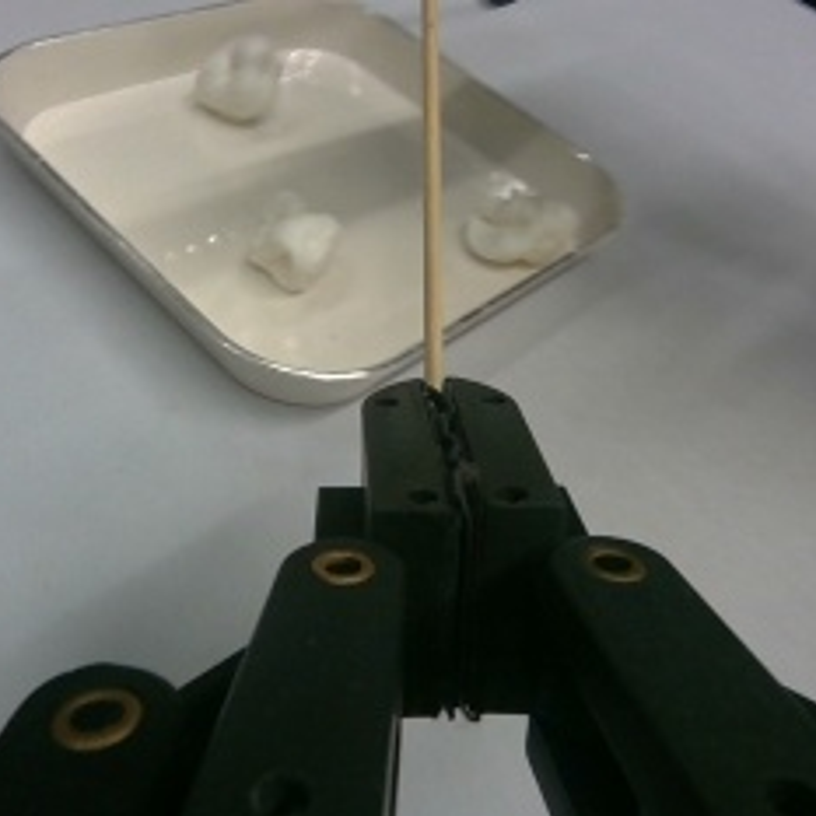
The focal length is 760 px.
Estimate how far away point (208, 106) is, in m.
0.250
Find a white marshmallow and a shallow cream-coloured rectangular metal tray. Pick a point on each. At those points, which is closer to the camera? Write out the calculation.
White marshmallow: at (239, 71), depth: about 25.5 cm
Shallow cream-coloured rectangular metal tray: at (166, 176), depth: about 22.4 cm
Depths: 22.4 < 25.5
Answer: shallow cream-coloured rectangular metal tray
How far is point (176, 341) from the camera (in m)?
0.189
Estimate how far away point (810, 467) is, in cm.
21.0
